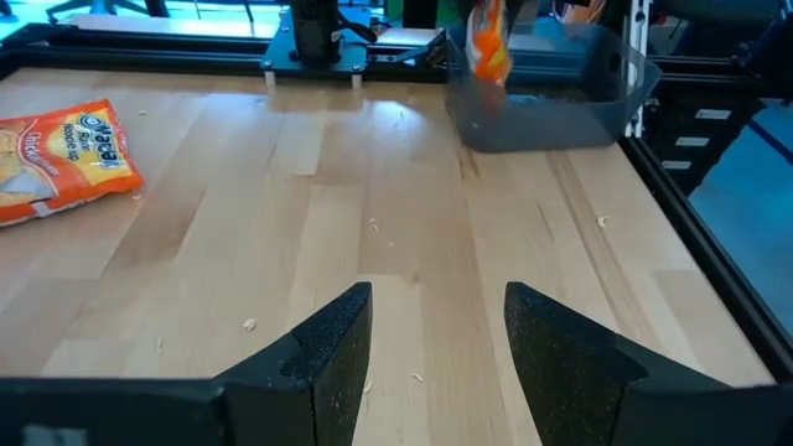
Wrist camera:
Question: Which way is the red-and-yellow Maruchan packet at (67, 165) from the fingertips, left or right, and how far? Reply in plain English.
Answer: Close to 29.0 cm left.

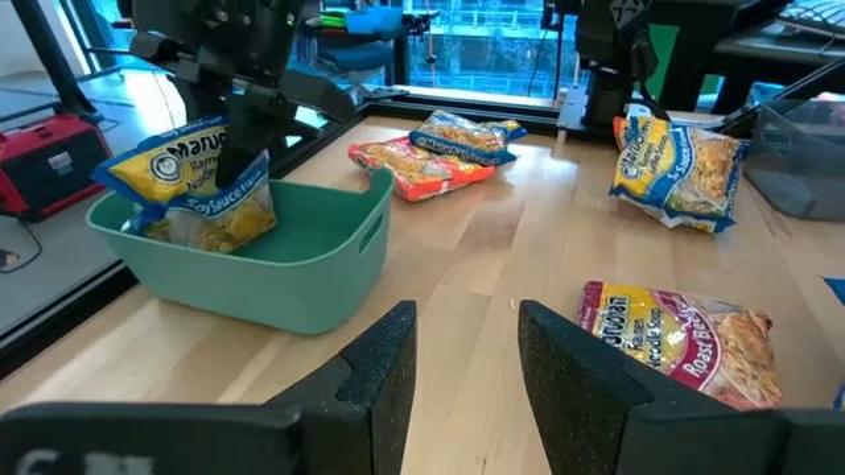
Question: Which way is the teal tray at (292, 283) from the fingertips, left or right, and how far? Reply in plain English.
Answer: Close to 9.6 cm left.

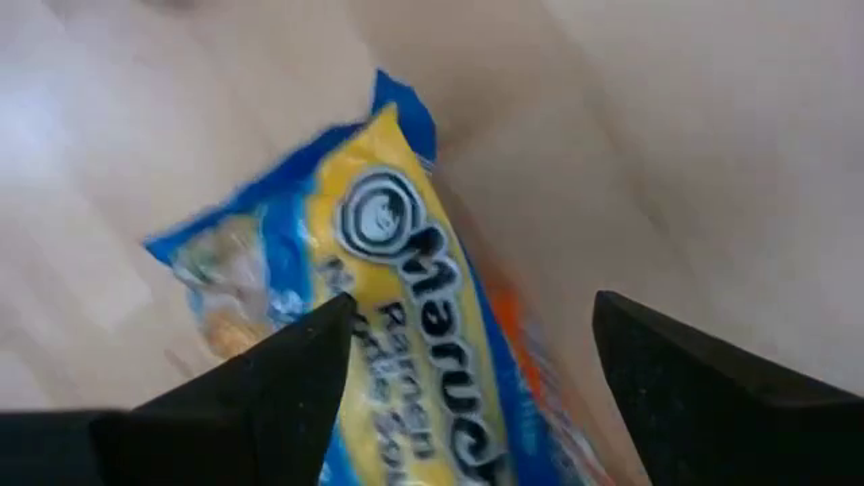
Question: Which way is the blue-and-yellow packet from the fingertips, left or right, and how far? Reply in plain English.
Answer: Close to 3.4 cm left.

